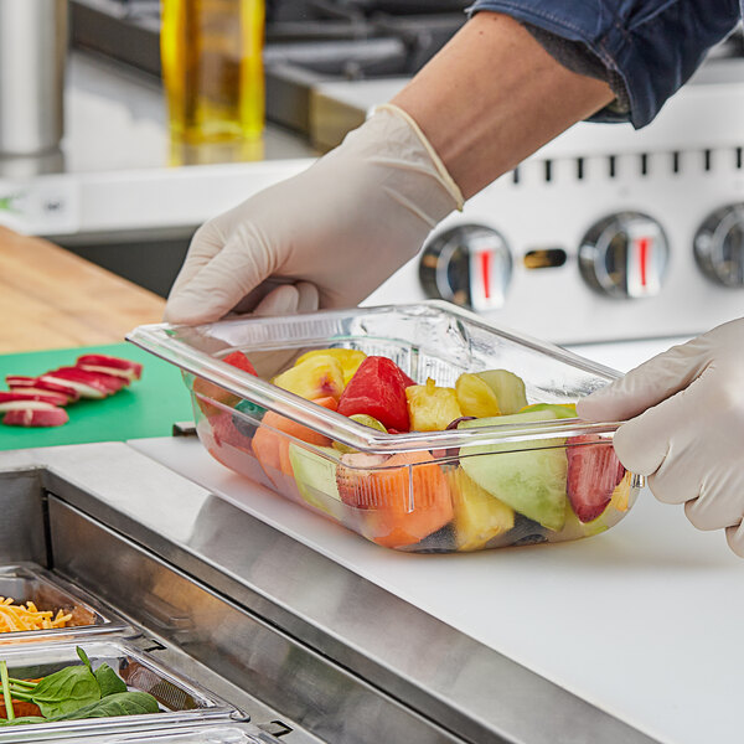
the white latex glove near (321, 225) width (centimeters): 9.1
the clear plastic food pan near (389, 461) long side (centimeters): 28.3
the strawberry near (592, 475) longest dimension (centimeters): 4.4
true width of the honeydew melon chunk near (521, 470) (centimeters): 5.2
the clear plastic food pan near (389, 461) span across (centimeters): 13.3
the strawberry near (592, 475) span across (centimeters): 2.8
